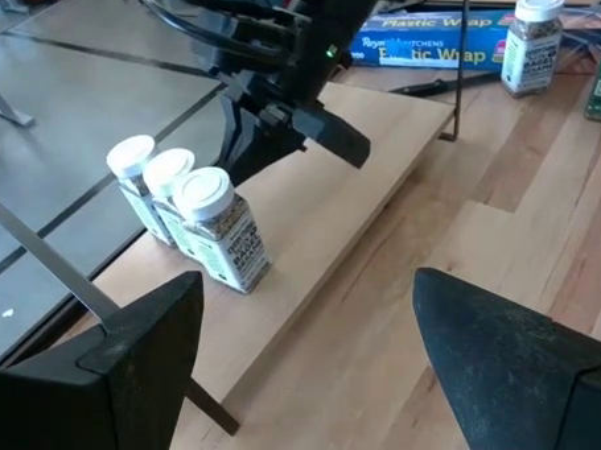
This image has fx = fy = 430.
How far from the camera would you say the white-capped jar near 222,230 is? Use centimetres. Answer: 30.8
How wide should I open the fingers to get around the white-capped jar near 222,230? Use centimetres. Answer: 5.1
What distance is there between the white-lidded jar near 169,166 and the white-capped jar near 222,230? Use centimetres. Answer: 7.4
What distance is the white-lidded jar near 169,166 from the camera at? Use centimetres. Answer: 33.9
